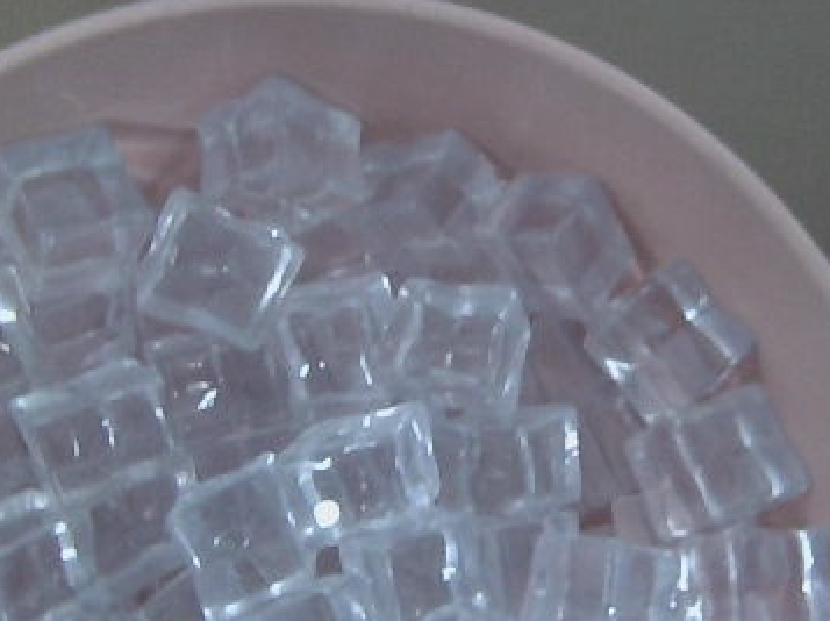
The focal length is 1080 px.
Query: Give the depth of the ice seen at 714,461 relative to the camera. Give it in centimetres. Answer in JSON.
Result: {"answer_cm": 23.1}
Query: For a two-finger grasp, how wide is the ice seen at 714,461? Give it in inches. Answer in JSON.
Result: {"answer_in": 1.3}
